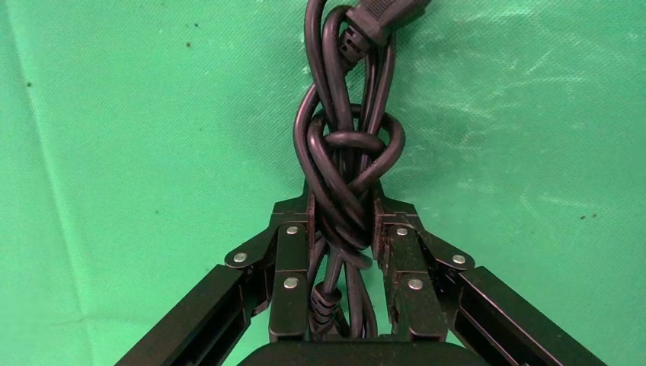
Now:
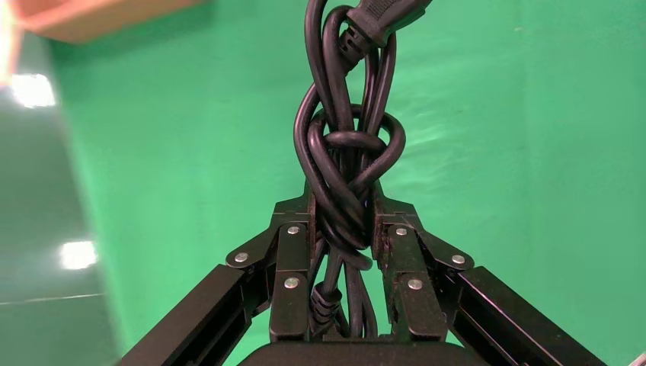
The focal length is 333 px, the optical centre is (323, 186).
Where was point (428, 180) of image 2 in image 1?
[456, 104]
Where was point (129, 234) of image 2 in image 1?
out of view
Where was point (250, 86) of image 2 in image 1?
out of view
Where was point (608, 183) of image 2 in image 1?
out of view
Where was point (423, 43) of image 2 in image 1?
out of view
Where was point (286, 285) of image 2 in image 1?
on the gripper
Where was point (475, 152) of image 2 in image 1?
[577, 56]
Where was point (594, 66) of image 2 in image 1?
out of view
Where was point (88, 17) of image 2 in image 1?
out of view
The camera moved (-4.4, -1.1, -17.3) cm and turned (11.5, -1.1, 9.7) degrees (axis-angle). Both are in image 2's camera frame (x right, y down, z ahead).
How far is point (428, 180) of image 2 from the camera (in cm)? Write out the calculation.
In image 1: (456, 104)
Lens distortion: small
Without the rotation = (456, 104) rotated by (-11.5, 1.1, -9.7) degrees = (449, 151)
Parallax in y = 151 - 180 = -29 px
Pixels from centre = 151 - 186 = -35 px
Depth = (focal length · move down - pixels from centre · move ahead) / parallax = (333 · (-1.1) - (-35) · (-17.3)) / (-29) = (-366.3 - 605.5) / (-29) = -971.8 / (-29) = 33.5 cm
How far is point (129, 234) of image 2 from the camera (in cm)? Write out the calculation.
In image 1: out of view, so can't triangulate
Depth by eye ≈ 38.8 cm
